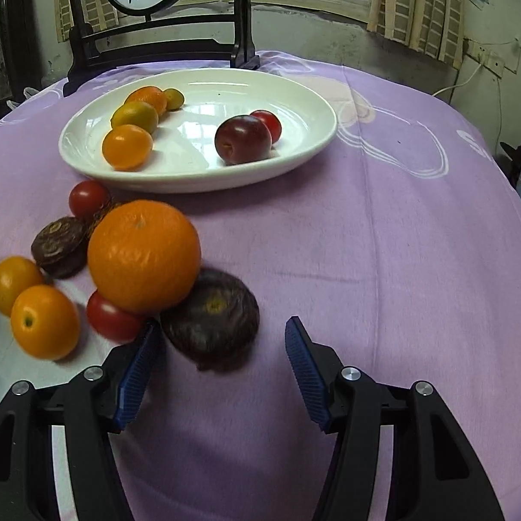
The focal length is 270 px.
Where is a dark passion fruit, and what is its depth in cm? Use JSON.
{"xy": [210, 319], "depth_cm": 10.6}
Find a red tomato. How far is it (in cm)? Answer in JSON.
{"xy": [113, 316], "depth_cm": 10.5}
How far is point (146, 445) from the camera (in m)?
0.091
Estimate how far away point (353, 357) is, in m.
0.111
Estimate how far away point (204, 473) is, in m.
0.084
